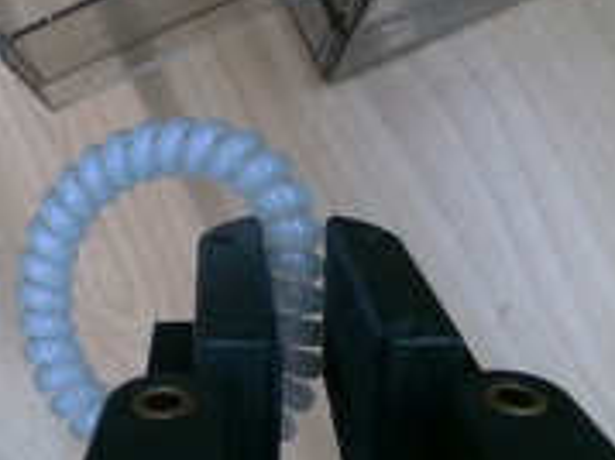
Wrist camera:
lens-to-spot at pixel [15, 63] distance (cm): 14
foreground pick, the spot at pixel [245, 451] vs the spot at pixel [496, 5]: spot at pixel [245, 451]
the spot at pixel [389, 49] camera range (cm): 23
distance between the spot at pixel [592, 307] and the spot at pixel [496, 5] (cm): 10
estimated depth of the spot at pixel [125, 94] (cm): 23
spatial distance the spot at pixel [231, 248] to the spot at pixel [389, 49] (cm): 15
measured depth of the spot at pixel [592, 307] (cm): 24
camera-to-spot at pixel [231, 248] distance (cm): 10
